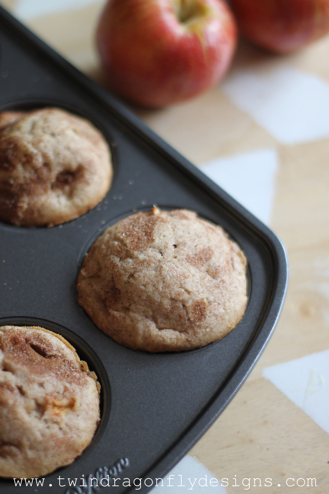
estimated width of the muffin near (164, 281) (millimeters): 70
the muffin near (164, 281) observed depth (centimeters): 26.6
